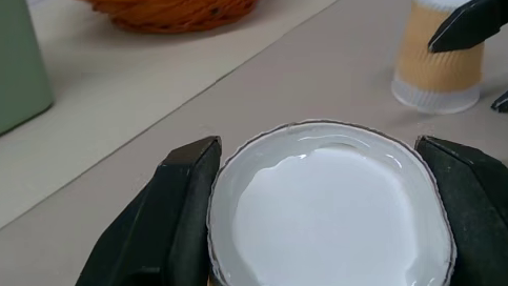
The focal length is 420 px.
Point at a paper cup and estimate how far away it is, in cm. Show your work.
Position in the image: (332, 249)
Edge pixels: (208, 242), (455, 253)
Size in the image = sqrt((455 - 208)^2 + (253 - 242)^2) = 247 px
Physical size: about 4.5 cm
Depth = focal length * physical size / size in the image = 420 * 4.5 / 247 = 7.7 cm
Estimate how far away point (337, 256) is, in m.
0.075
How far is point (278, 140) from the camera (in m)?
0.092
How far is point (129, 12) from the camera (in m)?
0.415
